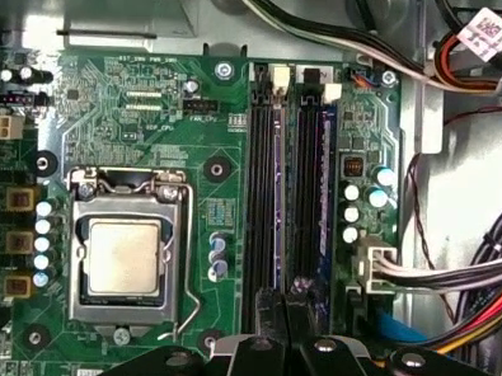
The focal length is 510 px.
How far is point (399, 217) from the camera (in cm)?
21.8
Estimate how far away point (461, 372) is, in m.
0.094
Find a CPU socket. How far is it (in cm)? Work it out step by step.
Position in the image: (125, 253)
Endpoints: (129, 327), (131, 169)
Size in the image = √((131 - 129)² + (327 - 169)²) = 158 px
Actual size ≈ 6.7 cm
Depth = focal length · actual size / size in the image = 510 · 6.7 / 158 = 21.6 cm
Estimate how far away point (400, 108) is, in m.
0.225
